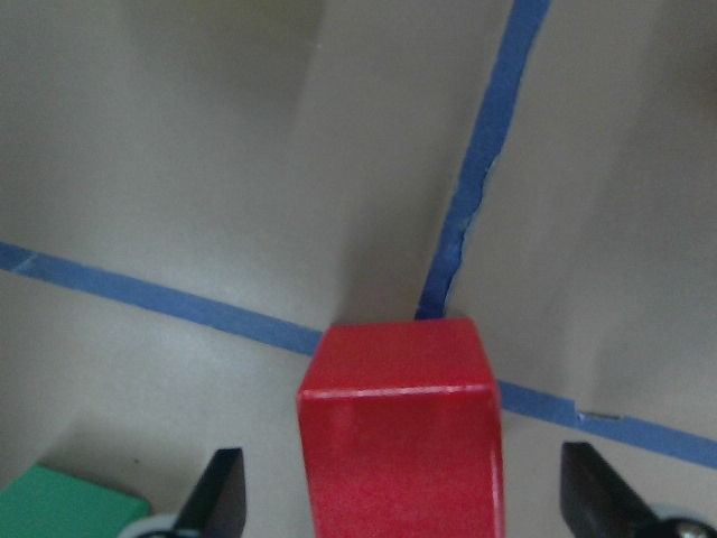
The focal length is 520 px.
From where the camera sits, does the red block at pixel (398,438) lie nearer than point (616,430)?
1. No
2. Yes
2
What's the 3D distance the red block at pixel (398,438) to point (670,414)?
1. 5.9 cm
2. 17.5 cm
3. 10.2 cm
3
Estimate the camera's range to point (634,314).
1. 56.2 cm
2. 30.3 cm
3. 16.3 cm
3
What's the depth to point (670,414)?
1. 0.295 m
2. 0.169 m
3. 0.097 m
2
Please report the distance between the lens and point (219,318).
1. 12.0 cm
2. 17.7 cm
2
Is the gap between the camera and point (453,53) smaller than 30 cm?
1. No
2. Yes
2
